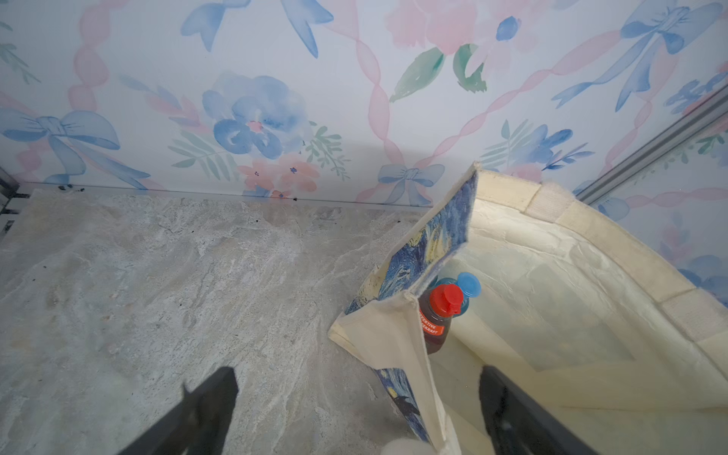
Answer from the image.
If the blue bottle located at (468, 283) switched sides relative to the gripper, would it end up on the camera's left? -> yes
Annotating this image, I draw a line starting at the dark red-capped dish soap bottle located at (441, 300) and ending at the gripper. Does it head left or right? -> left
